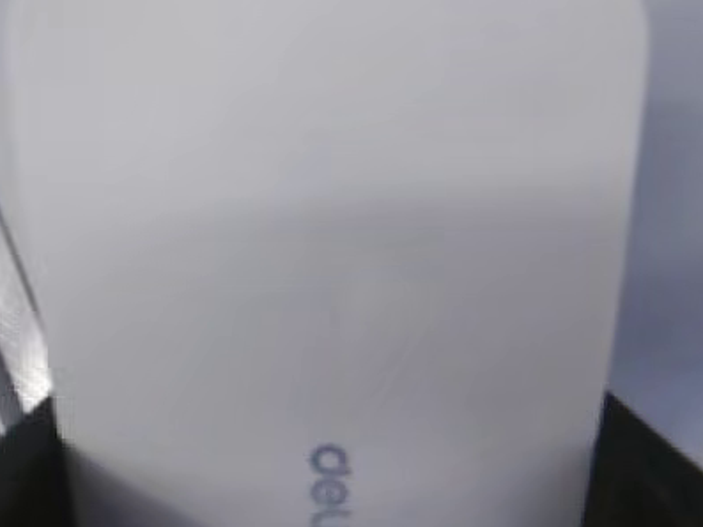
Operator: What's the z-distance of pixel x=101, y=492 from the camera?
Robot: 10.0 cm
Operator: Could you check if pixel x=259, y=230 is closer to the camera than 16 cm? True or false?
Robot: True
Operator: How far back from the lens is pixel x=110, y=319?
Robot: 9.1 cm
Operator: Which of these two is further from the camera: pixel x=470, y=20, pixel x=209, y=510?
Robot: Pixel x=209, y=510
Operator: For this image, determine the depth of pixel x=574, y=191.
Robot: 8.6 cm
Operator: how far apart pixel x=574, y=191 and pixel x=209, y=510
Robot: 5.4 cm
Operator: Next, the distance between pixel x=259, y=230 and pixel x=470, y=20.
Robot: 2.9 cm
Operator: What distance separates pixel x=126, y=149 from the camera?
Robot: 8.4 cm
